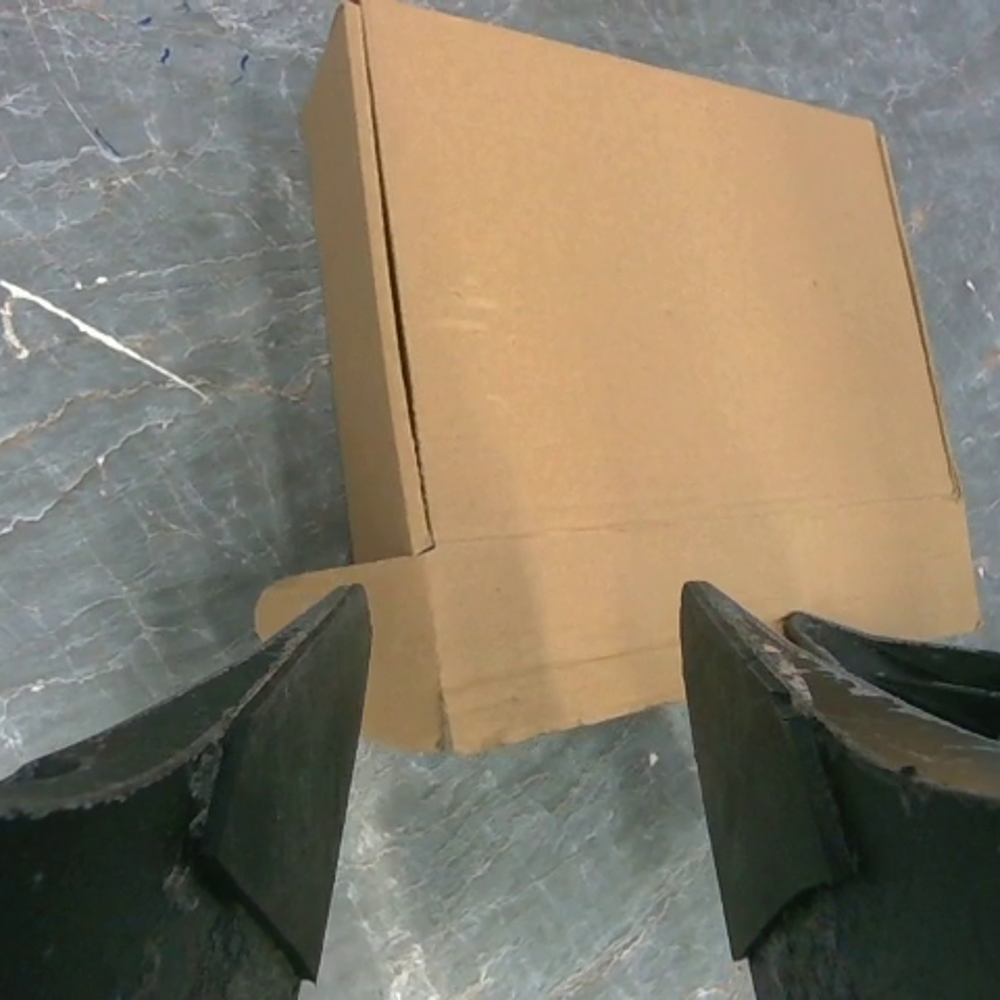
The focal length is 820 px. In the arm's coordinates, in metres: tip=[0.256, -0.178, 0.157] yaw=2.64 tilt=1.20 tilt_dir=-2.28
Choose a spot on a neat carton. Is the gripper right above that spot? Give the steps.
Neat carton: pixel (632, 373)
Spot straight below the gripper: (311, 658)
Offset right in the picture ≈ 0.086 m
Offset up in the picture ≈ 0.094 m
Picture right, in the arm's axes = (cos(yaw), sin(yaw)) = (cos(2.64), sin(2.64)) = (-0.877, 0.481)
Picture up, in the arm's axes = (-sin(yaw), cos(yaw)) = (-0.481, -0.877)
Move = offset right × picture right + offset up × picture up = 0.086 × (-0.877, 0.481) + 0.094 × (-0.481, -0.877) = (-0.121, -0.041) m
Target = tip + move = (0.256, -0.178) + (-0.121, -0.041) = (0.135, -0.219) m
Distance to move = √((-0.121)² + (-0.041)²) = 0.128 m
Lined up (within 0.02 m)? 0.128 ≥ 0.02, so no
